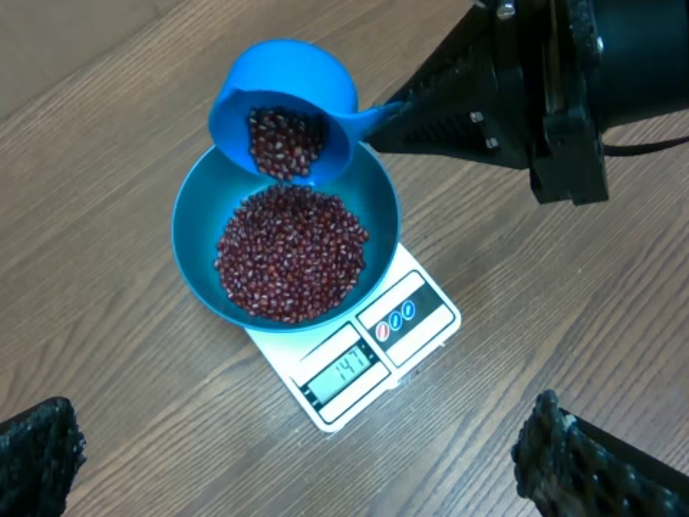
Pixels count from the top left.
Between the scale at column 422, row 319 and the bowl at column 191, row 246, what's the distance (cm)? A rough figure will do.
~20 cm.
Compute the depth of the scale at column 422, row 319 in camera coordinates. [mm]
~401 mm.
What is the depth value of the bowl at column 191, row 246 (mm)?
~353 mm.
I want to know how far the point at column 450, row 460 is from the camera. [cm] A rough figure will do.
~38 cm.
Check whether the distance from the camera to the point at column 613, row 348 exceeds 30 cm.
Yes.
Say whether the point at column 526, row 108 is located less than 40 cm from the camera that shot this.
Yes.
